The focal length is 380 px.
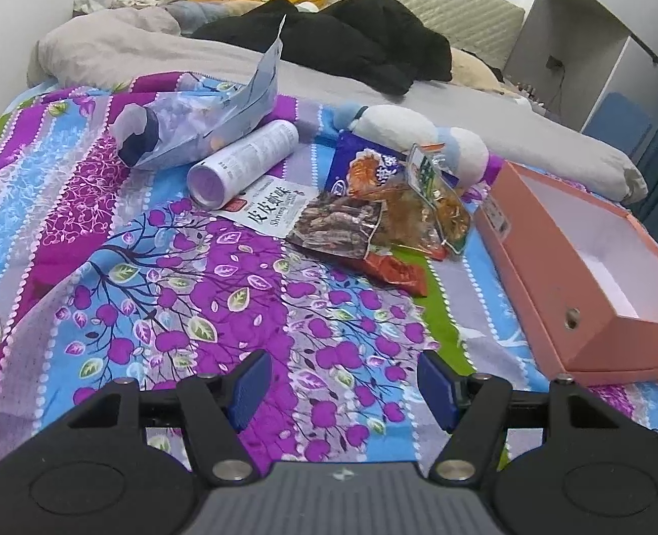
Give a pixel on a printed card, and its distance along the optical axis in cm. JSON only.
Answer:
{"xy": [269, 204], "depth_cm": 45.9}

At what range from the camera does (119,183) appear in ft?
1.318

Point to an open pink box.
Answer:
(593, 265)

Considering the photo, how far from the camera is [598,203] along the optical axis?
0.546 meters

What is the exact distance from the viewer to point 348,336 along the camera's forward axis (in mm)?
332

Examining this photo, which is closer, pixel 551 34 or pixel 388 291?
pixel 388 291

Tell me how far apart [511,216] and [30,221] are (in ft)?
1.952

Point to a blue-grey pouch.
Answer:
[204, 123]

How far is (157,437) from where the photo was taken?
0.220 m

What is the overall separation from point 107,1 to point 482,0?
1877mm

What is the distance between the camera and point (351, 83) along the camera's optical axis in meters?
0.763

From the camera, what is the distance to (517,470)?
54 millimetres

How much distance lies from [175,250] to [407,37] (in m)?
0.880

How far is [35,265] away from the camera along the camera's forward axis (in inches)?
11.18

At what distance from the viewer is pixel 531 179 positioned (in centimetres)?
51.9

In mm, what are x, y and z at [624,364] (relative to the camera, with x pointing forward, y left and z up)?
(338, -349, -115)

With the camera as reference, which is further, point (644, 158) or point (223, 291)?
point (644, 158)

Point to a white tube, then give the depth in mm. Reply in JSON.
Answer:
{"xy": [244, 161], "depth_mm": 436}

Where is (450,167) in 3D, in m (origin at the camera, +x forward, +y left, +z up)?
(0.563, -0.190, 0.158)

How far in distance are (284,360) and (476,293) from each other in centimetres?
26.1

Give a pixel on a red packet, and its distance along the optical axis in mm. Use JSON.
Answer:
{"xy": [394, 270], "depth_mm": 422}

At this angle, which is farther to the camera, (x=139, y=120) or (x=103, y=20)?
(x=103, y=20)
